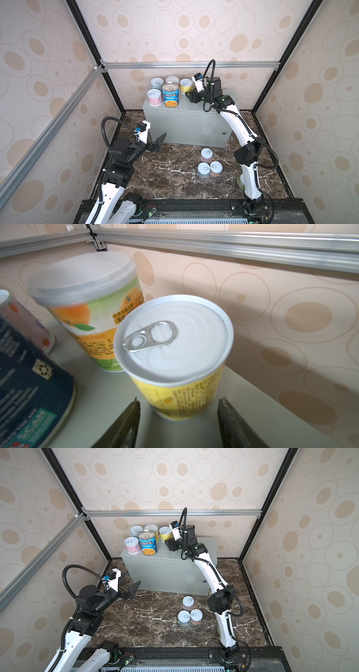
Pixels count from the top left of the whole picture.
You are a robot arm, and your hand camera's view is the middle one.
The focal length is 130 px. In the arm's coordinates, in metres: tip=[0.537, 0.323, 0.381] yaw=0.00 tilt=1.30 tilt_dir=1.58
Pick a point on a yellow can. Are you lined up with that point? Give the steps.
Yellow can: at (175, 359)
Where the gripper would land, going straight down: (178, 406)
Gap right in the image ≈ 0.001 m
Gap up in the image ≈ 0.005 m
Image right, in the arm's axes = (cos(yaw), sin(yaw)) = (cos(0.00), sin(0.00)) = (1.000, 0.000)
Image up, in the arm's axes = (-sin(yaw), cos(yaw)) = (0.000, 1.000)
Move = gap right · image right + gap up · image up = 0.001 · (1.000, 0.000) + 0.005 · (0.000, 1.000) = (0.001, 0.005) m
New position = tip + move = (0.537, 0.323) + (0.001, 0.005) = (0.538, 0.328) m
Length of the move = √(0.001² + 0.005²) = 0.005 m
Lined up (within 0.02 m)? 0.005 < 0.02, so yes
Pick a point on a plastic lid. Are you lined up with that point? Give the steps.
Plastic lid: at (83, 281)
Where the gripper would land, going straight down: (178, 406)
Gap right in the image ≈ -0.055 m
Gap up in the image ≈ 0.044 m
Image right, in the arm's axes = (cos(yaw), sin(yaw)) = (cos(0.00), sin(0.00)) = (1.000, 0.000)
Image up, in the arm's axes = (-sin(yaw), cos(yaw)) = (0.000, 1.000)
Move = gap right · image right + gap up · image up = -0.055 · (1.000, 0.000) + 0.044 · (0.000, 1.000) = (-0.055, 0.044) m
New position = tip + move = (0.537, 0.323) + (-0.055, 0.044) = (0.482, 0.367) m
Length of the move = √((-0.055)² + 0.044²) = 0.070 m
Lined up (within 0.02 m)? 0.070 ≥ 0.02, so no
